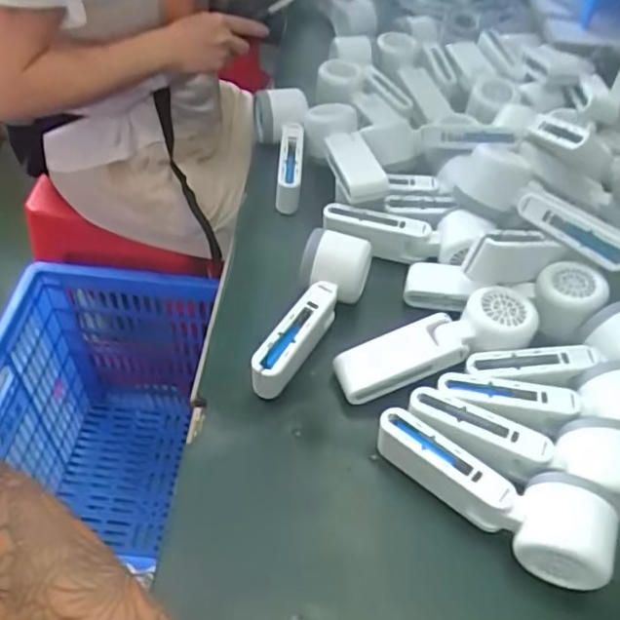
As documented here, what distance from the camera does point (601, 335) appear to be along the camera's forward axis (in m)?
0.49

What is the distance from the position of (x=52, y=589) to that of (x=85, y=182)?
765mm

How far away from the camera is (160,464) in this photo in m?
1.25

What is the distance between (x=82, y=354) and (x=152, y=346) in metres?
0.14

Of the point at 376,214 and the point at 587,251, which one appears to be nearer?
the point at 587,251

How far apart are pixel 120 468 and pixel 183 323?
1.193 ft

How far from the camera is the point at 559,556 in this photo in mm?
373

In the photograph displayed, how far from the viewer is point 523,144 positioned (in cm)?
62.4

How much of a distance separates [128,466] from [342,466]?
0.90 m

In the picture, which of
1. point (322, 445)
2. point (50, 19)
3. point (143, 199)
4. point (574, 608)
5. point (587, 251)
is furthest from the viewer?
point (143, 199)

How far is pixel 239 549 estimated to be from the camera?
1.337 feet

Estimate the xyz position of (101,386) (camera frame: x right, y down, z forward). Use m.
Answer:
(-0.426, 0.157, 1.253)

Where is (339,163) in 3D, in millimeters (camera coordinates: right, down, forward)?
(29, -144, 601)

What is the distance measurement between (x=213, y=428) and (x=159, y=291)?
604mm

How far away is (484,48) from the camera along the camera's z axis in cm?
81.2

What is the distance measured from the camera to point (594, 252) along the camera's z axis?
1.689 ft

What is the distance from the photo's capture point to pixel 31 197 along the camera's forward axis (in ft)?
3.38

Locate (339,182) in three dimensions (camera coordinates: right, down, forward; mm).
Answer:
(30, -128, 616)

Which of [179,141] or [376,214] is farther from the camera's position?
[179,141]

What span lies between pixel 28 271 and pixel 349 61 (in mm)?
638

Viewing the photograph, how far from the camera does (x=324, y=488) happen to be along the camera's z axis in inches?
17.06

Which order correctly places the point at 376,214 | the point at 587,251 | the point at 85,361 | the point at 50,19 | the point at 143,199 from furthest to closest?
1. the point at 85,361
2. the point at 143,199
3. the point at 50,19
4. the point at 376,214
5. the point at 587,251

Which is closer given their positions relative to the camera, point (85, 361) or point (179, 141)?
point (179, 141)
